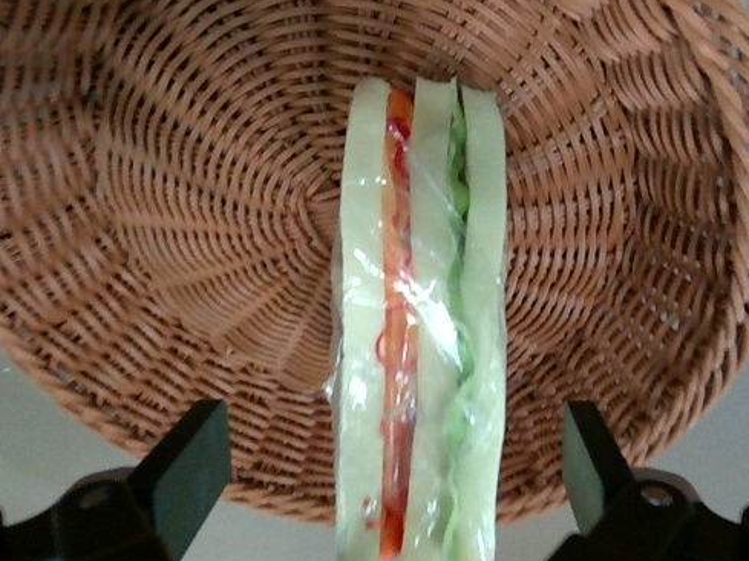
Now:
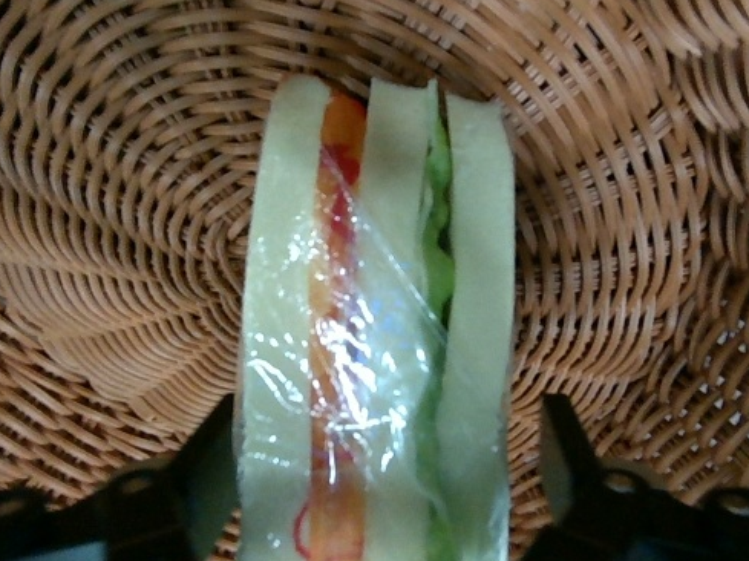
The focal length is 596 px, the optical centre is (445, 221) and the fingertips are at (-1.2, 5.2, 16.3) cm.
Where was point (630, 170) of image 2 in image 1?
[581, 140]
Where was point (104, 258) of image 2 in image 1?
[213, 216]
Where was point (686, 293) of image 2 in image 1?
[628, 231]
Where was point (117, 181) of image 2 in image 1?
[230, 157]
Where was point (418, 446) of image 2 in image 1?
[450, 296]
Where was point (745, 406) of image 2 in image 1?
[668, 305]
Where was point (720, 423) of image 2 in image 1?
[654, 321]
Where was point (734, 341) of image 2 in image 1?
[660, 260]
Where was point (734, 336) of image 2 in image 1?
[659, 257]
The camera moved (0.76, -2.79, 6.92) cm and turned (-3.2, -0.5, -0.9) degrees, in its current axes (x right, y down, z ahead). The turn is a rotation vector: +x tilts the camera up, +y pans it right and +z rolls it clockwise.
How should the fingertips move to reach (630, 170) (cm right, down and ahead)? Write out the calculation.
In image 1: (581, 140)
Lens distortion: small
Corrected for the turn = (581, 140) rotated by (3.2, 0.5, 0.9) degrees = (589, 108)
Disparity in y = 108 − 170 = -62 px
Pixels from centre = 108 − 221 = -113 px
Depth = (focal length × move down − pixels from centre × move ahead) ÷ disparity = (596 × (-2.79) − (-113) × 6.92) ÷ (-62) = (-1662.84 − (-781.96)) ÷ (-62) = -880.88 ÷ (-62) = 14.2 cm
Right of the camera = (x − centre x) × depth ÷ focal length = (630 − 445) × 14.2 ÷ 596 = 4.4 cm
Down from the camera = (y − centre y) × depth ÷ focal length = (170 − 221) × 14.2 ÷ 596 = -1.2 cm
Offset = (right, down, depth) − fingertips = (4.4, -1.2, 14.2) − (-1.2, 5.2, 16.3) = (5.6, -6.4, -2.1) cm
Would closing now pinch that exact spot? no
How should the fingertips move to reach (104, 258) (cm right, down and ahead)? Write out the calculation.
In image 1: (213, 216)
Lens distortion: small
Corrected for the turn = (213, 216) rotated by (3.2, 0.5, 0.9) degrees = (219, 179)
Disparity in x = 219 − 104 = 115 px
Pixels from centre = 219 − 445 = -226 px
Depth = (focal length × move right − pixels from centre × move ahead) ÷ disparity = (596 × 0.76 − (-226) × 6.92) ÷ 115 = (452.96 − (-1563.92)) ÷ 115 = 2016.88 ÷ 115 = 17.5 cm
Right of the camera = (x − centre x) × depth ÷ focal length = (104 − 445) × 17.5 ÷ 596 = -10.0 cm
Down from the camera = (y − centre y) × depth ÷ focal length = (258 − 221) × 17.5 ÷ 596 = 1.1 cm
Offset = (right, down, depth) − fingertips = (-10.0, 1.1, 17.5) − (-1.2, 5.2, 16.3) = (-8.8, -4.1, 1.2) cm
Would closing now pinch that exact spot? no
